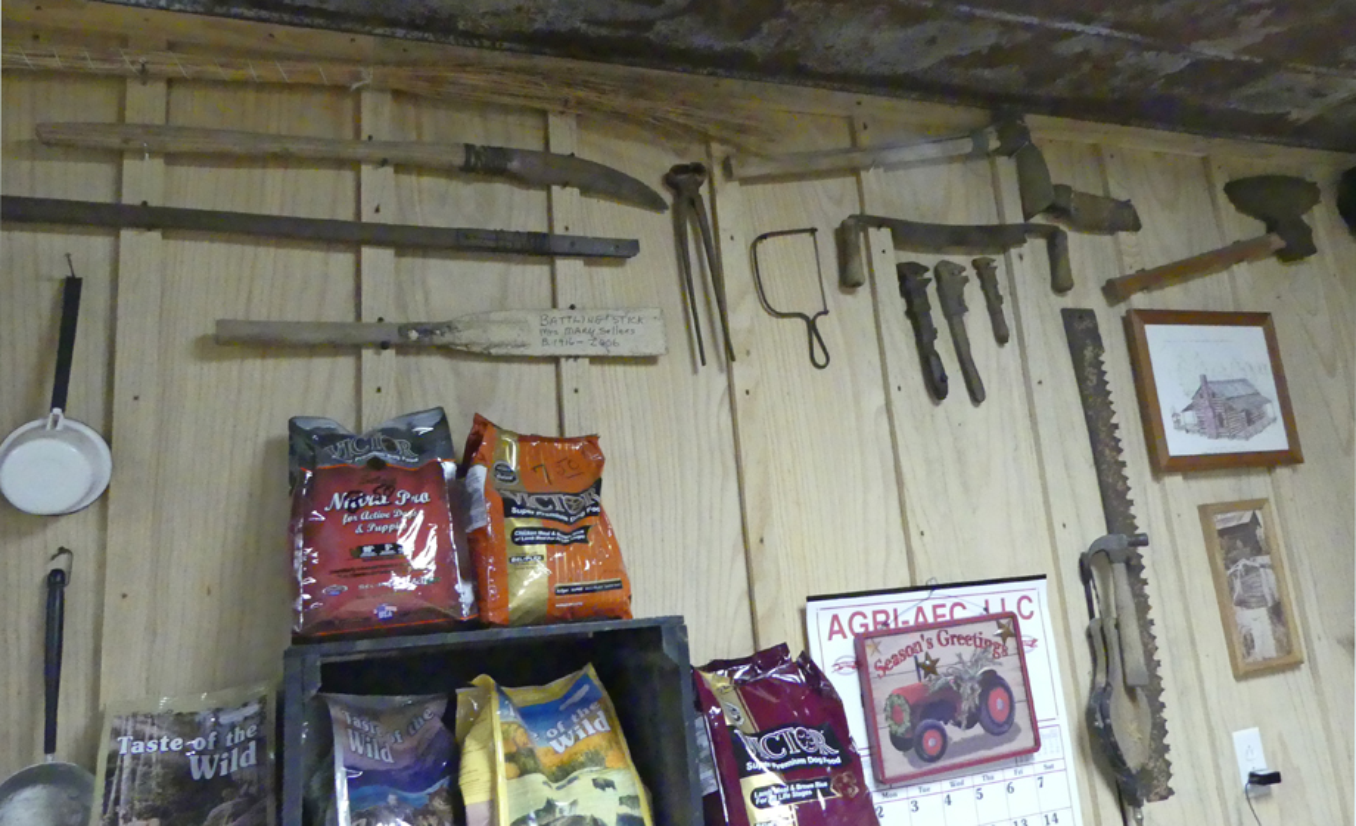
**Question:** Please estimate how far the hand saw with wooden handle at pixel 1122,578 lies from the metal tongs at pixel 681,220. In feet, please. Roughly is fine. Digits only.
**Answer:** 4

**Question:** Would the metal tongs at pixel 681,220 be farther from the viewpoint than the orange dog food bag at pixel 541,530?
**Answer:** yep

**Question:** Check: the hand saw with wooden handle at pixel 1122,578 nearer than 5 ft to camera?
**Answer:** nope

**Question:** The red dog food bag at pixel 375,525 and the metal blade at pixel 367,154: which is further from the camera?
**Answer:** metal blade

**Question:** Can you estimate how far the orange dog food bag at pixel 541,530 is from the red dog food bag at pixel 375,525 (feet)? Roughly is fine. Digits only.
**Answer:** 1

